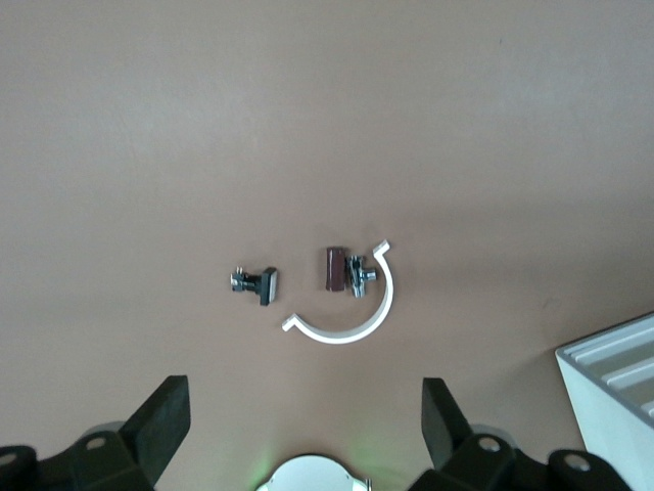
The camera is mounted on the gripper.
The spot at pixel <437, 306> — depth? (in cm) -> Close to 60.4 cm.
Now determine: the spot at pixel <453, 126> or the spot at pixel <63, 443>, which is farther from the camera? -> That would be the spot at pixel <63, 443>.
Report the depth value at the spot at pixel <379, 250>. (in cm) -> Roughly 55.8 cm from the viewpoint.
Give me the range from the camera to the spot at pixel <61, 188>. (in cm) -> It's 55.1 cm away.
